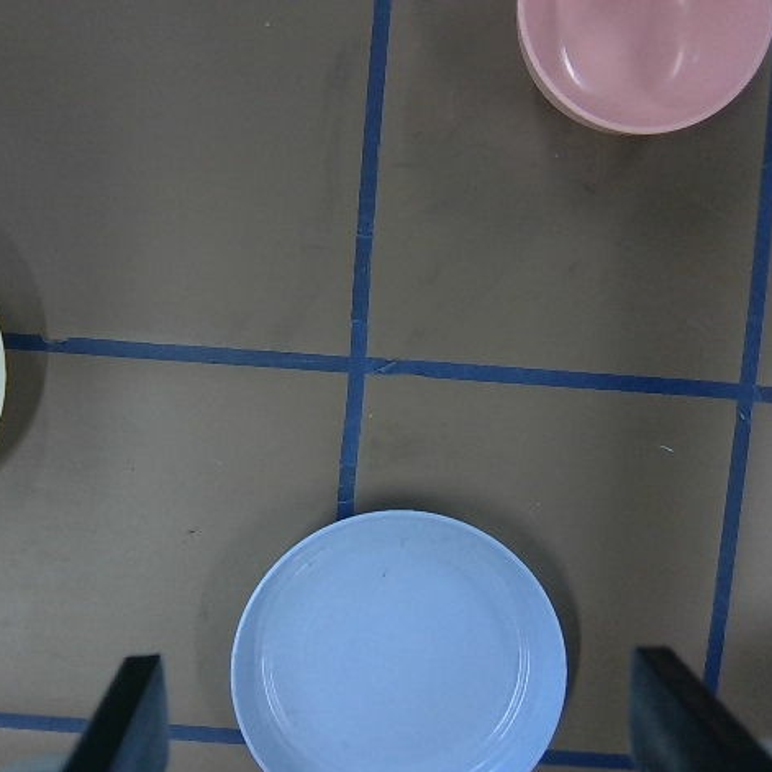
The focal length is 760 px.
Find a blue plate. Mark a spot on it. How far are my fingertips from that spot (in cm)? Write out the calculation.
Where the fingertips would meet: pixel (392, 669), depth ≈ 16.0 cm
Blue plate: pixel (400, 654), depth ≈ 48.1 cm
Forward = object depth - fingertip depth = 48.1 - 16.0 = 32.1 cm
Right of the fingertips ≈ 2.9 cm
Down from the fingertips ≈ 10.6 cm
Distance = √(forward² + right² + down²) = √(32.1² + 2.9² + 10.6²) = 33.9 cm
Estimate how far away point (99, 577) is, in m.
0.478
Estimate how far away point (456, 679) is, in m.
0.482
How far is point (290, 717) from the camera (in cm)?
48.1
